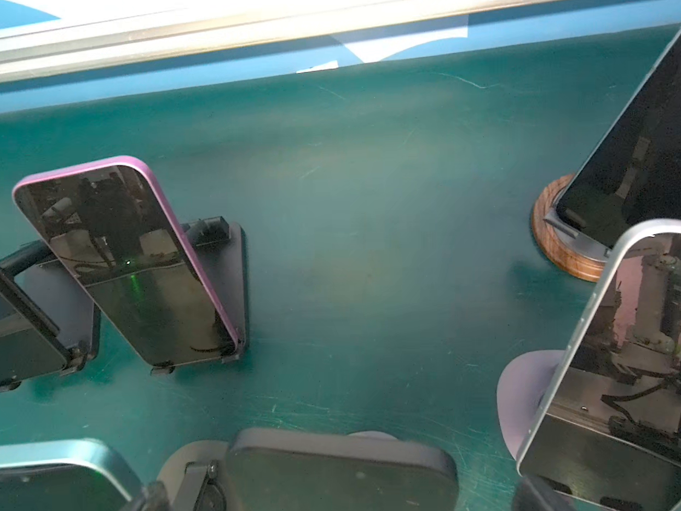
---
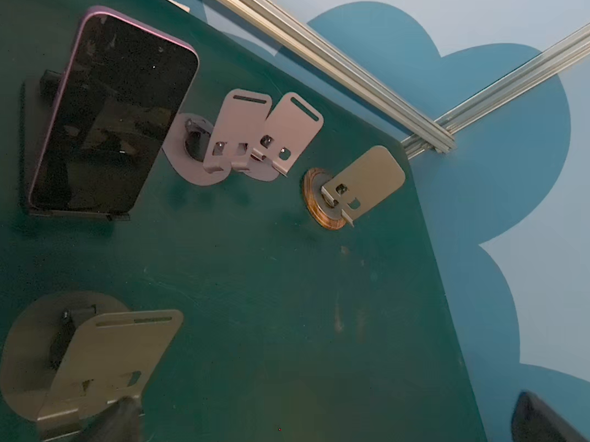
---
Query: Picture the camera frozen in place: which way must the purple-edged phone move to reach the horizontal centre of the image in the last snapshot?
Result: right
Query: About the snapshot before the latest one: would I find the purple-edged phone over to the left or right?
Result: left
